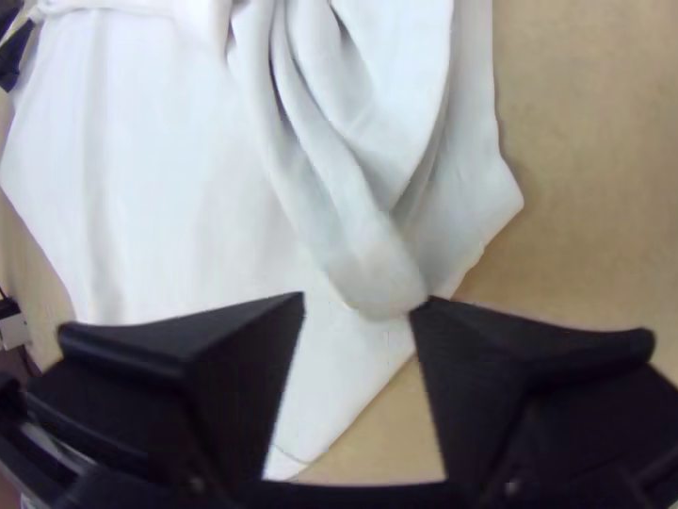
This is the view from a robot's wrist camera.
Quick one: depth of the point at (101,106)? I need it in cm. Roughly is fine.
approximately 17 centimetres
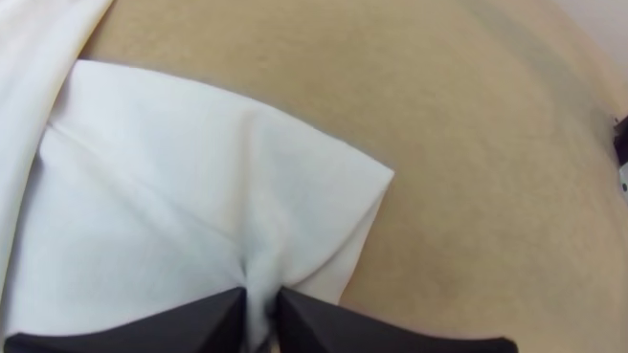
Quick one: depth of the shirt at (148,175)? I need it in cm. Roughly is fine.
approximately 12 centimetres
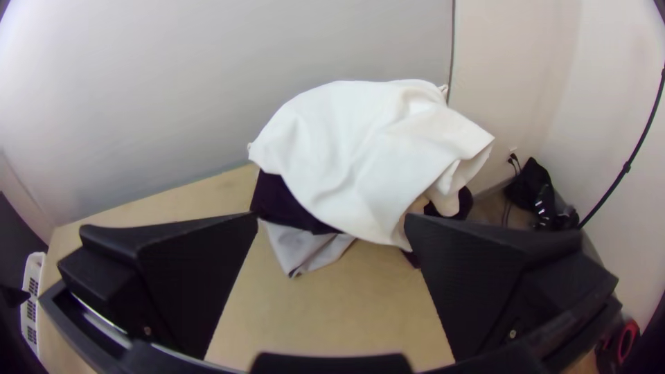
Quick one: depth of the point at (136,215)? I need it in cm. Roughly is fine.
approximately 40 centimetres
